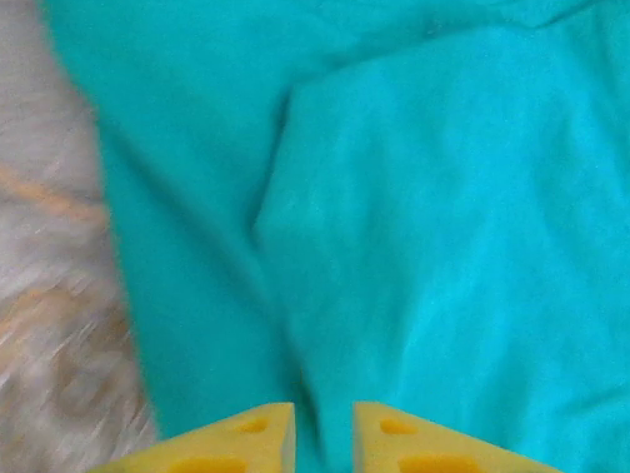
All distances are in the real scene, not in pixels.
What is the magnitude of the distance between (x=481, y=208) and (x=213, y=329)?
86mm

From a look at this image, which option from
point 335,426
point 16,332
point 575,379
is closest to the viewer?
point 16,332

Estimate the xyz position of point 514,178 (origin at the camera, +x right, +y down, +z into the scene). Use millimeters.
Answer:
(62, -18, 151)

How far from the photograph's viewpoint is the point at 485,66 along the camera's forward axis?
0.148 m

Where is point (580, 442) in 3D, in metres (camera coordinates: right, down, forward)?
(0.085, 0.066, 0.153)

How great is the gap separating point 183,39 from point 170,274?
57 mm

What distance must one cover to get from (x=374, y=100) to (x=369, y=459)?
9.7cm

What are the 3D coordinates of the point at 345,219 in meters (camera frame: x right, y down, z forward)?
(0.008, -0.004, 0.131)

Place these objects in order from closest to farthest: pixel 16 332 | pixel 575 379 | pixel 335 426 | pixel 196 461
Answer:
pixel 196 461 < pixel 16 332 < pixel 335 426 < pixel 575 379

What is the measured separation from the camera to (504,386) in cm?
14.6

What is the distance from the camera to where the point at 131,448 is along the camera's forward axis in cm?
11.1

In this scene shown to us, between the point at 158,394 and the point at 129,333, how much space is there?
0.016 m

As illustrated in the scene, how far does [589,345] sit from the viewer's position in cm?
15.7

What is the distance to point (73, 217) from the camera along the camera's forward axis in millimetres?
110

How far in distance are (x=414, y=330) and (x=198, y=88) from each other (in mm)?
85

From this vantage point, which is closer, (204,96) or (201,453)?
(201,453)

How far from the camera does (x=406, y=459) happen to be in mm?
69

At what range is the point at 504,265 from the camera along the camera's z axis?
14.9cm

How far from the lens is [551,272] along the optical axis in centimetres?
15.5

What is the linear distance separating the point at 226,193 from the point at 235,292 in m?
0.024

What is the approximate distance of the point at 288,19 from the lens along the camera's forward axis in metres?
0.129

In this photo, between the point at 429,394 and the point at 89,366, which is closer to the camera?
the point at 89,366

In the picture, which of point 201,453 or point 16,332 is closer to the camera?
point 201,453
